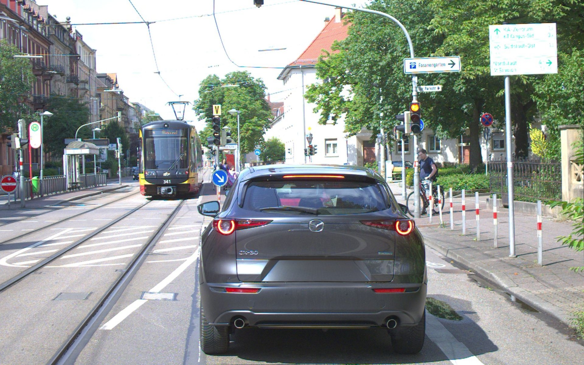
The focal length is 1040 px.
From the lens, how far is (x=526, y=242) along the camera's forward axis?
60.0 feet

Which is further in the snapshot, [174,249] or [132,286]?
[174,249]

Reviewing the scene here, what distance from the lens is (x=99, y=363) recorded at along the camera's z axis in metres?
8.07

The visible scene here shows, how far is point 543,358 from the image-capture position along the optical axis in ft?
27.6

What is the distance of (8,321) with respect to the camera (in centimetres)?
1023

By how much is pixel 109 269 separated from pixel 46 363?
724 cm

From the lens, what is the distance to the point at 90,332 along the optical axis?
31.2 feet

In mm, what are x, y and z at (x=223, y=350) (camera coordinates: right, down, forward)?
(-517, 1333, 8128)

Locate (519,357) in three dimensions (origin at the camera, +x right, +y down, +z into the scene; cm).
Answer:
(189, 146, 857)

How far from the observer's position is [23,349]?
339 inches

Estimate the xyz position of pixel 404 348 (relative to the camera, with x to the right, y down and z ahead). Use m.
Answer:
(0.88, 1.30, 8.00)

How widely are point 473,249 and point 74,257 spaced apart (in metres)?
6.72

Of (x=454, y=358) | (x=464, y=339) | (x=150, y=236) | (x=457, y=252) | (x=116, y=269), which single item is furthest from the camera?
(x=150, y=236)

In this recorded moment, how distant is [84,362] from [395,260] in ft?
8.25

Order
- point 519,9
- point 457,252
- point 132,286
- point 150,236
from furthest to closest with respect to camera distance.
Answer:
point 519,9, point 150,236, point 457,252, point 132,286

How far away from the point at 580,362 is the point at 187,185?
3785 cm

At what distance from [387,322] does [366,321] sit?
0.17 m

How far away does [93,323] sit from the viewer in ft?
33.2

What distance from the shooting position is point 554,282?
43.6 feet

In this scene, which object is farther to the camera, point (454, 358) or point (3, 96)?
point (3, 96)

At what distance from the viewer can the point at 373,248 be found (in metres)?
7.74

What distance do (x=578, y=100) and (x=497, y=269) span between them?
371 inches

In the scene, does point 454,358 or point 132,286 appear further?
point 132,286
